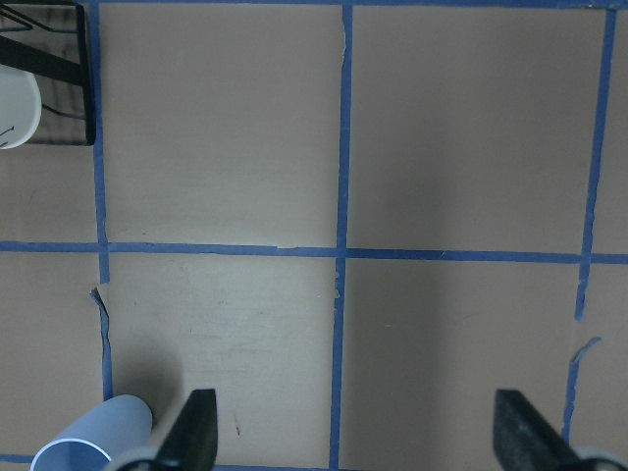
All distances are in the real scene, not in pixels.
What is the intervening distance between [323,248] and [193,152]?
0.520ft

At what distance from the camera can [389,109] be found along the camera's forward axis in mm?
435

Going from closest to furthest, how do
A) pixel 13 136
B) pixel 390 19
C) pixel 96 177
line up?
pixel 13 136, pixel 390 19, pixel 96 177

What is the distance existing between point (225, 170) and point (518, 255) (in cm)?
30.1

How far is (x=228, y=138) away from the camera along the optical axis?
0.443 metres

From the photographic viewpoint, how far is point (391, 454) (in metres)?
0.483

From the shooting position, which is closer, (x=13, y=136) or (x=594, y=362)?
(x=13, y=136)

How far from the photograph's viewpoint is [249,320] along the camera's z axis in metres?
0.468

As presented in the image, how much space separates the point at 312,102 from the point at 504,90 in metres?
0.182

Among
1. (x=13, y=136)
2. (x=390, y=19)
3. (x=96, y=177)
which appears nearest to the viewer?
(x=13, y=136)

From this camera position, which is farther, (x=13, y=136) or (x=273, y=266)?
(x=273, y=266)

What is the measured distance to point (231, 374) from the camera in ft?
1.564

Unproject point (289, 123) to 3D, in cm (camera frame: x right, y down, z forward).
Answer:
(-2.6, -11.0, 43.9)

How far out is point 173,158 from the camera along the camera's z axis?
1.467 ft

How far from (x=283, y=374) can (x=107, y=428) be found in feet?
0.556

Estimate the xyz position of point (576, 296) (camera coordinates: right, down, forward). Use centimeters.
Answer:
(25.9, 5.9, 45.4)

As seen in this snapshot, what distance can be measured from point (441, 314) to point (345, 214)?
140 millimetres

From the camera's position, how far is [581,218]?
443 millimetres

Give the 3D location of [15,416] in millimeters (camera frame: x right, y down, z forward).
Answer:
(-327, 195, 492)

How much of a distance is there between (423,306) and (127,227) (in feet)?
1.015

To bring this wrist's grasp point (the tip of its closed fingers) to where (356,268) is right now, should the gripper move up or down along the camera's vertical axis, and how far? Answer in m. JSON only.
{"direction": "up", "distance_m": 0.026}

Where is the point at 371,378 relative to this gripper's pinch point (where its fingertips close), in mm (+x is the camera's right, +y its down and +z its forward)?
(44, 89, 312)

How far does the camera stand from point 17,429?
494 millimetres

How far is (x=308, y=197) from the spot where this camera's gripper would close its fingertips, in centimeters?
30.5

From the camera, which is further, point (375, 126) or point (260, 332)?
point (260, 332)

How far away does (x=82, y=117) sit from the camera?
0.439 m

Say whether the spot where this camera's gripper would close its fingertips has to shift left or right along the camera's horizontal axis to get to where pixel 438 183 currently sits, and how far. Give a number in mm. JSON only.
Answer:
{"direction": "right", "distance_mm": 106}
